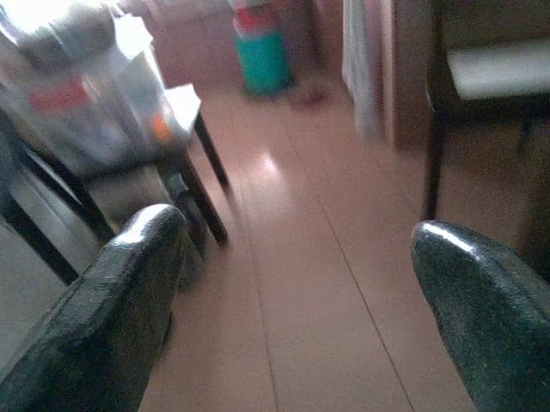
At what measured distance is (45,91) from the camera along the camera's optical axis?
2.879 ft

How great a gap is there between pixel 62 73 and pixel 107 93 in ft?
0.426

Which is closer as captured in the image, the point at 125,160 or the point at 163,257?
the point at 163,257

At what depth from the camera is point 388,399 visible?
2.672 feet

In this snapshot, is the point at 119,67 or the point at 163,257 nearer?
the point at 163,257

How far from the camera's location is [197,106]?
50.47 inches

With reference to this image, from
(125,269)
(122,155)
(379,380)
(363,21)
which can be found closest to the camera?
(125,269)

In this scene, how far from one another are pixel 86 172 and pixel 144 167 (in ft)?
0.547

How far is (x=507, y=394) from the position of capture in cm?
6.4

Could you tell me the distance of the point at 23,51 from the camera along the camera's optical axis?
882mm

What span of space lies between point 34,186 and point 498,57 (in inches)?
53.44

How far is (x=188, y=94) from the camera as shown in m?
1.317

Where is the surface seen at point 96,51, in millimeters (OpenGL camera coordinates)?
(-470, 402, -903)

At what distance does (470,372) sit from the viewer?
0.247ft

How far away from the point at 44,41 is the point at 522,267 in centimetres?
108.2

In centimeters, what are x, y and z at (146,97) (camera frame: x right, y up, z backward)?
(-40.5, 33.4, -107.4)

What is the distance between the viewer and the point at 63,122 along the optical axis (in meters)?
0.928

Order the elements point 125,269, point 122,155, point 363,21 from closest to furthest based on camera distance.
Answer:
point 125,269, point 122,155, point 363,21

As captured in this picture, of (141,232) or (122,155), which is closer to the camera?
(141,232)

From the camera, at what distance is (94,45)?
89.5 cm

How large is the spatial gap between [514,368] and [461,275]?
0.021 meters

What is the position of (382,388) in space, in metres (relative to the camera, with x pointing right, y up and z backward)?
(0.249, -0.435, -0.834)
